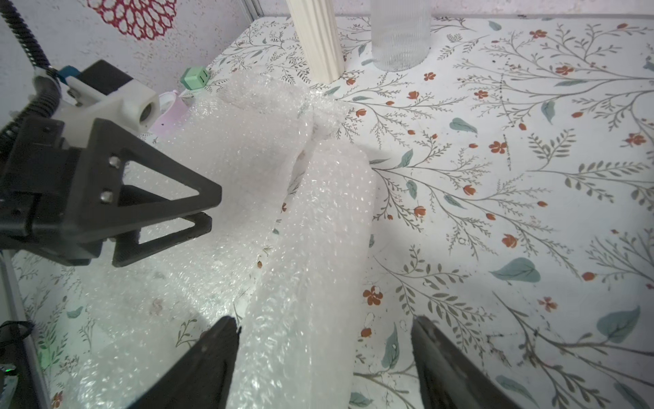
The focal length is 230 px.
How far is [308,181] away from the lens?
19.7cm

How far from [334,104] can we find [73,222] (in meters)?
0.298

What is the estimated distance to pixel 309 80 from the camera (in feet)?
1.340

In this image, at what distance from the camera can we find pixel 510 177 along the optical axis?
0.231 m

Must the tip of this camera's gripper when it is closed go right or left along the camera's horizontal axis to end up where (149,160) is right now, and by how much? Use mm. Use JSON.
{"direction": "left", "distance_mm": 112}

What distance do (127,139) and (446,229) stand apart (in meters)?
0.260

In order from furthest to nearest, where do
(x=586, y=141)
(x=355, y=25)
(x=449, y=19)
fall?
(x=355, y=25), (x=449, y=19), (x=586, y=141)

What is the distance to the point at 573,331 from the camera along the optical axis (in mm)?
166

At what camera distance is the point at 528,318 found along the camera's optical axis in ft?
0.578

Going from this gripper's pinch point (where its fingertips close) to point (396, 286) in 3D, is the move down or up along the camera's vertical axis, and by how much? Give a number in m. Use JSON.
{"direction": "down", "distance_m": 0.024}

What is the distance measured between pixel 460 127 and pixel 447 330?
210 mm

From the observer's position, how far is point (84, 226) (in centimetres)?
11.8

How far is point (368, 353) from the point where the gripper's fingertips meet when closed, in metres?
0.127

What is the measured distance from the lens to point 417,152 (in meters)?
0.275

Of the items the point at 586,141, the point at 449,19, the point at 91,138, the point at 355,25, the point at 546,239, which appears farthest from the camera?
the point at 355,25

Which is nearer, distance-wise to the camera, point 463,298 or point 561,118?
point 463,298

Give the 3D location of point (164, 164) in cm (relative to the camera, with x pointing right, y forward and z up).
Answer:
(-10.6, 15.1, 2.2)

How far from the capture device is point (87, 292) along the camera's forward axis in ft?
1.024

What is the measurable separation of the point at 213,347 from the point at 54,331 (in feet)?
1.344

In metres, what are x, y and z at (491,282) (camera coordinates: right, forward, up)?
(0.142, 0.194, -0.065)

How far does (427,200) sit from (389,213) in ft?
0.138

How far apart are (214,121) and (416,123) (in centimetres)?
35.5

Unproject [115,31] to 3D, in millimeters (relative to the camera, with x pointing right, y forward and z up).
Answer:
(-420, 459, 317)

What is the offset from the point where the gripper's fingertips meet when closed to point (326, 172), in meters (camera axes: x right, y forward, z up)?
(0.001, 0.103, 0.073)

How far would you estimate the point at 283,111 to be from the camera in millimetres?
379

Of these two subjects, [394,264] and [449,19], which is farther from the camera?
[449,19]
